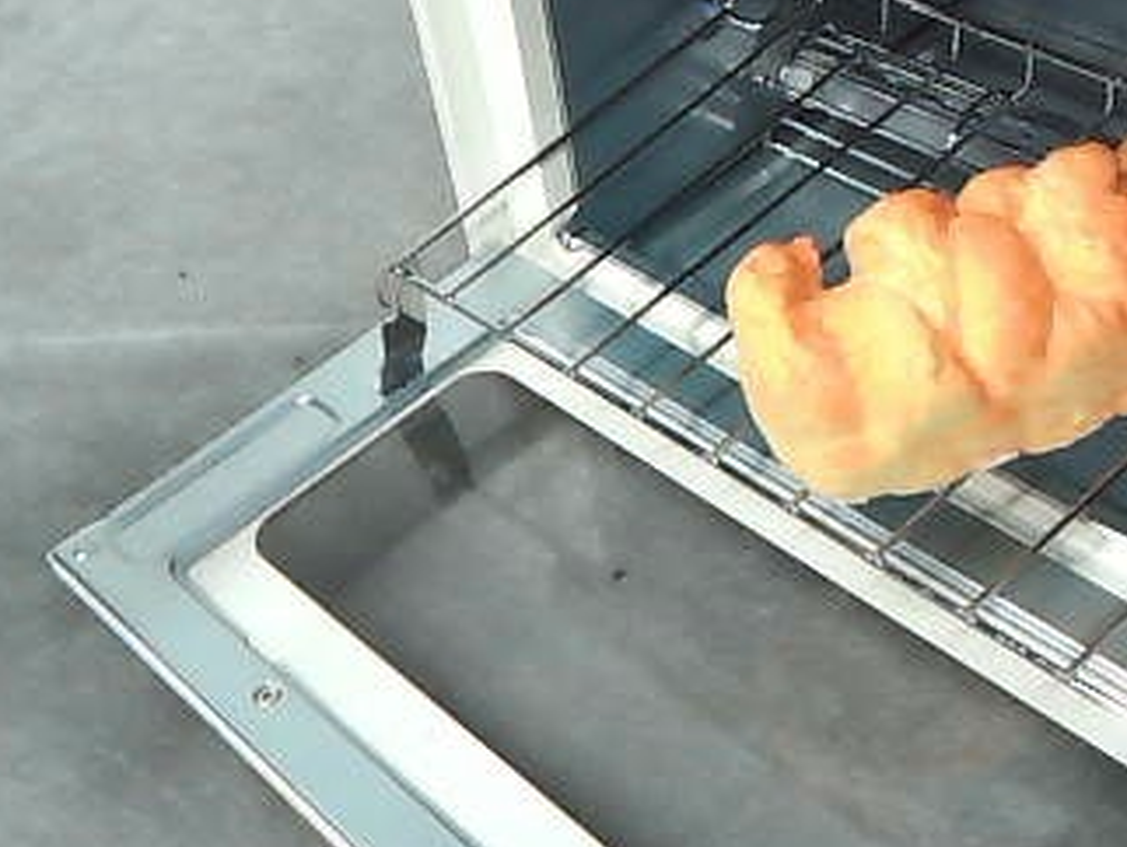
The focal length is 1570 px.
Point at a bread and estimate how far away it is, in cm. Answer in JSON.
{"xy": [1013, 313], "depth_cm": 30.6}
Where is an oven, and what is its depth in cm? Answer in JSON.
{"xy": [705, 750], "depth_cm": 39.6}
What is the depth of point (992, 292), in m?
0.307
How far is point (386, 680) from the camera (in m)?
0.378
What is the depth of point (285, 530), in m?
0.470
